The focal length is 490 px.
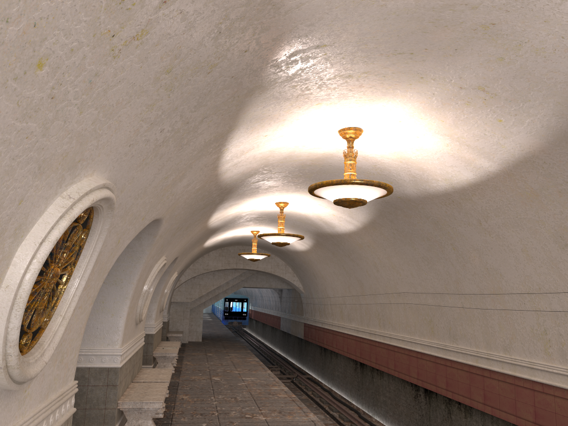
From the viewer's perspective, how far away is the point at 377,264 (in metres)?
11.4

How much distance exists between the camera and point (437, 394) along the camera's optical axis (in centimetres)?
947

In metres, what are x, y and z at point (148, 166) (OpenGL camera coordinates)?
(-1.00, 0.35, -3.63)

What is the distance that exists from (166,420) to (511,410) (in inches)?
207

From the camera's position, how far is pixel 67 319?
3180 mm

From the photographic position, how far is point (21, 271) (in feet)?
7.22

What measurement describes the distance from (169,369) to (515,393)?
6314 mm

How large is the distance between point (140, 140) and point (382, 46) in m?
2.07

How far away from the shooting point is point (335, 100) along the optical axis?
4.96 metres

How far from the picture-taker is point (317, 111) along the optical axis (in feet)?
17.0

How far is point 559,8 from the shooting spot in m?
3.32

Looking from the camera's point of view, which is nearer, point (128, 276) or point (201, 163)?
point (201, 163)

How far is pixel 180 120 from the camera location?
11.2 feet

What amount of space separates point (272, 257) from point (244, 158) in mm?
14151

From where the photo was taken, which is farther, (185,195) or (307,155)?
(307,155)

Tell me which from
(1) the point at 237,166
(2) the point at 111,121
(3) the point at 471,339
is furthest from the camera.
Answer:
(3) the point at 471,339

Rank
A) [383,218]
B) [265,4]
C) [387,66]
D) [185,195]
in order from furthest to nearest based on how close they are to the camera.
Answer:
[383,218], [185,195], [387,66], [265,4]

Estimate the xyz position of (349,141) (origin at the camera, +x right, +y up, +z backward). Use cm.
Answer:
(79, 86, -593)

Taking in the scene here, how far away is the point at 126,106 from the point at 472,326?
290 inches

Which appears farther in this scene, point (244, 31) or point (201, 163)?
point (201, 163)

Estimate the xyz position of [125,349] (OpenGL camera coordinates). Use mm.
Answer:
(-2309, -1978, -7146)

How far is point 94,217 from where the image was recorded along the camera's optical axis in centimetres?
306

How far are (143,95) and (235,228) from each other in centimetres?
1155
